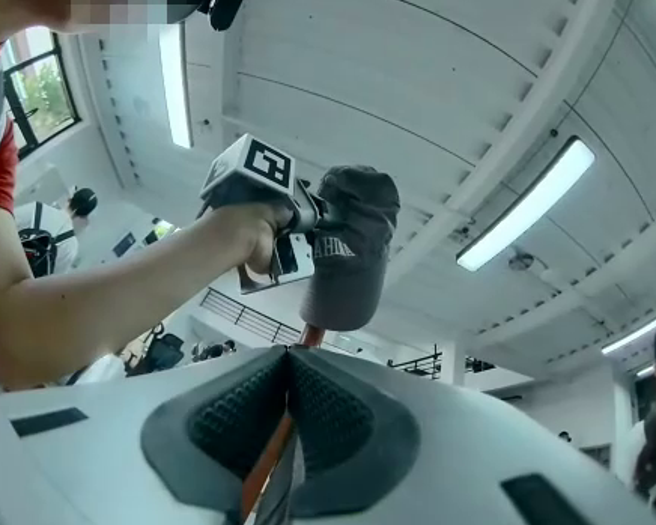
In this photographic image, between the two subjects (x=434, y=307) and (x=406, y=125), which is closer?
(x=406, y=125)

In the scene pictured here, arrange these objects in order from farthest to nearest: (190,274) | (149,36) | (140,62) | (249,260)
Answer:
(140,62) > (149,36) > (249,260) > (190,274)

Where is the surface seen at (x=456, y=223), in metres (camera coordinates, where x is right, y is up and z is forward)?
(0.988, 0.271, 1.646)

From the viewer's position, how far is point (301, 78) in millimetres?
1241

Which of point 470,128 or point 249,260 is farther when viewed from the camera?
point 470,128

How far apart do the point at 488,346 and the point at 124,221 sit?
6026mm

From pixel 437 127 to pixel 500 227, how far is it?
0.780 m

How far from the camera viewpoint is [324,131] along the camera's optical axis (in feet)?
5.009

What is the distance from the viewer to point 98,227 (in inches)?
91.39

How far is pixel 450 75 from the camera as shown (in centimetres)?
103.0

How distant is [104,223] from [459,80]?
4.415m

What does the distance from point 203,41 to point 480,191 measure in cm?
226.5

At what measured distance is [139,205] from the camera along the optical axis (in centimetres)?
260.9

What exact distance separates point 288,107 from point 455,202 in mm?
1438

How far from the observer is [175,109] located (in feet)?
3.903

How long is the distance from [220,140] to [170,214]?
1831mm

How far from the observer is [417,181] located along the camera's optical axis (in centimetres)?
166.1

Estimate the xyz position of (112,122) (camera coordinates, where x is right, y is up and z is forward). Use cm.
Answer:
(-257.8, 162.3, 166.3)

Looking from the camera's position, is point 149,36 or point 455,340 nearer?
point 149,36

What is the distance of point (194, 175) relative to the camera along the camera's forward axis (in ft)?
7.124

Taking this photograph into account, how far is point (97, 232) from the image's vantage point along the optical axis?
91.38 inches

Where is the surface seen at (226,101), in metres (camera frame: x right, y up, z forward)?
(-0.743, 1.209, 1.335)

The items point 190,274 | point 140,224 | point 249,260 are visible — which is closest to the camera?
point 190,274
